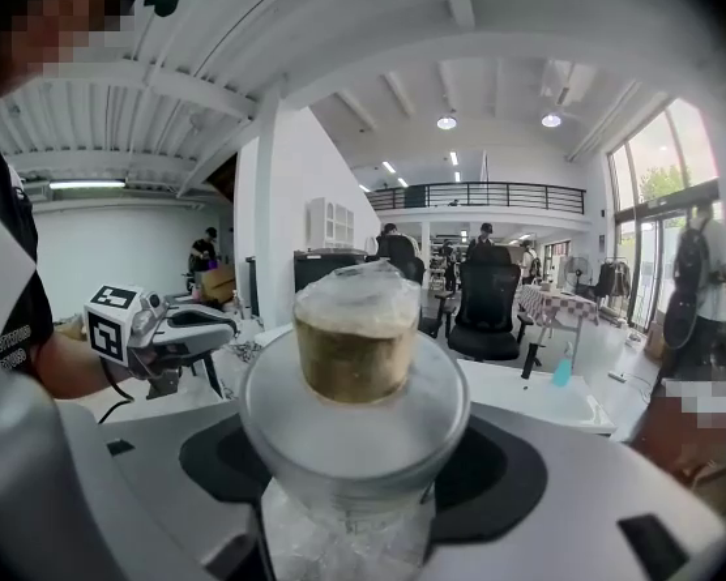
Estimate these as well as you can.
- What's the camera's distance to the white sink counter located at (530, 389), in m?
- Approximately 0.693 m.
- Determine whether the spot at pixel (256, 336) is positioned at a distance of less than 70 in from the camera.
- Yes
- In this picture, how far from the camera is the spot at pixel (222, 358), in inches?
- Close to 50.3 in.
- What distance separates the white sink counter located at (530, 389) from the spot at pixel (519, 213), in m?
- Close to 6.309 m.
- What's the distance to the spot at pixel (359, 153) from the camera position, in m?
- 6.874 m or so.
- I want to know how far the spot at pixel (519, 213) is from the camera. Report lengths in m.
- The spot at pixel (519, 213) sits about 4.844 m away.
